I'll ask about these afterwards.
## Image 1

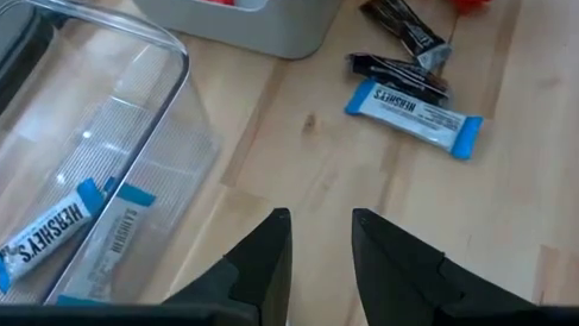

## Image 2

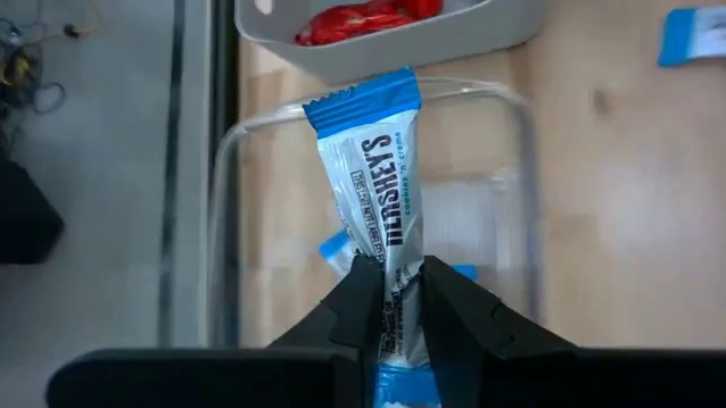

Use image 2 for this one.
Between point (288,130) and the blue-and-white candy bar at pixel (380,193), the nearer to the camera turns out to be the blue-and-white candy bar at pixel (380,193).
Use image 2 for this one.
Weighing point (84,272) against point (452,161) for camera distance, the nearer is point (452,161).
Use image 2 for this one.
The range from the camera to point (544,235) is 22.3cm.
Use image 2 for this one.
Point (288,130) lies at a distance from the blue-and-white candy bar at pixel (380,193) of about 23.1cm.
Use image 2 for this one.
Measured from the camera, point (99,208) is 178.0cm away.
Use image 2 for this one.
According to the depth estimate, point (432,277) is 8.9cm from the camera.
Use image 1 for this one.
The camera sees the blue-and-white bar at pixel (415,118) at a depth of 27.7cm.
